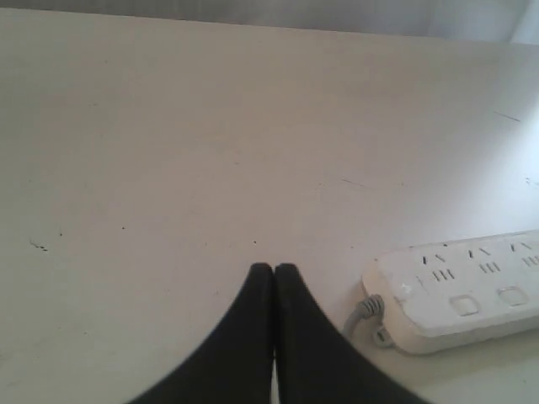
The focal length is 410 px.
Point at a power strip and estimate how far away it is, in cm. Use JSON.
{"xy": [451, 294], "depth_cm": 25.4}
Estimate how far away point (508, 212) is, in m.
0.378
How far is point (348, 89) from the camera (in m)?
0.533
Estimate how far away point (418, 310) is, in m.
0.243
